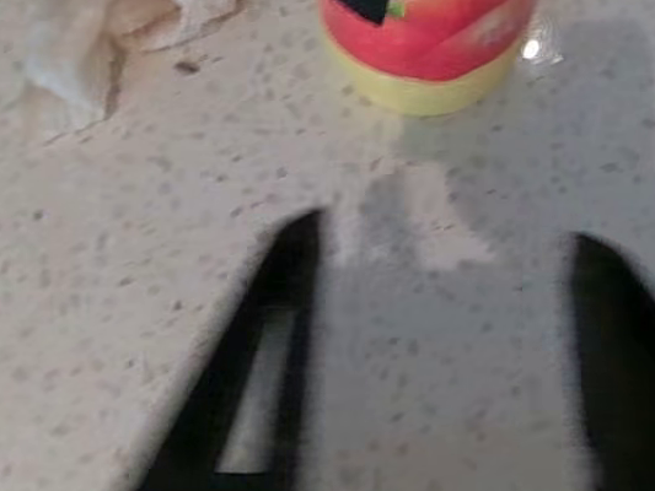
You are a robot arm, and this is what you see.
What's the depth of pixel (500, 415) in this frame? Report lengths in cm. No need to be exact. 18
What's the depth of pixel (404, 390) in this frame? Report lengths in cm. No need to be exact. 18
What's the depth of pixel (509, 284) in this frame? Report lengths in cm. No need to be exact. 19
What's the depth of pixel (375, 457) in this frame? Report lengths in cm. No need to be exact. 18
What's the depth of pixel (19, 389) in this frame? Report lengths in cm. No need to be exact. 19
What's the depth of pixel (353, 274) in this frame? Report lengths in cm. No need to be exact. 19
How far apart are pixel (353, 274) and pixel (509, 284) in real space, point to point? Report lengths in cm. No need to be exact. 4
